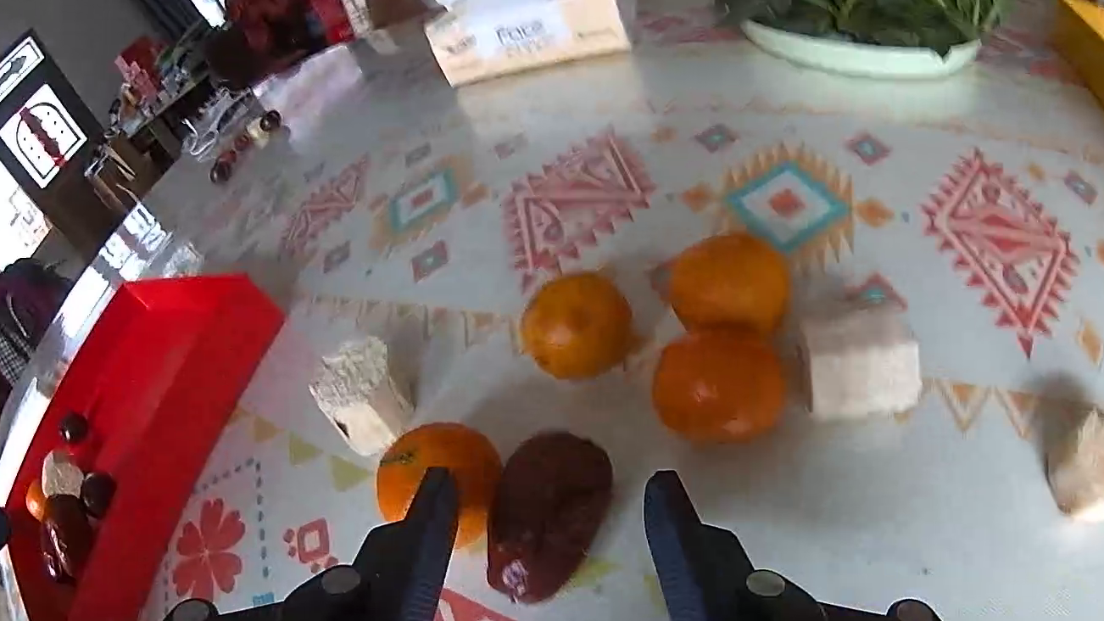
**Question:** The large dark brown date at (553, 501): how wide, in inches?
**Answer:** roughly 1.0 inches

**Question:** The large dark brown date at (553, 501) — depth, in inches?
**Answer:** roughly 4.6 inches

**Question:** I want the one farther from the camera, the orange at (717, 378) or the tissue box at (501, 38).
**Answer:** the tissue box

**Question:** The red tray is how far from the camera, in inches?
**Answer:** roughly 10.7 inches

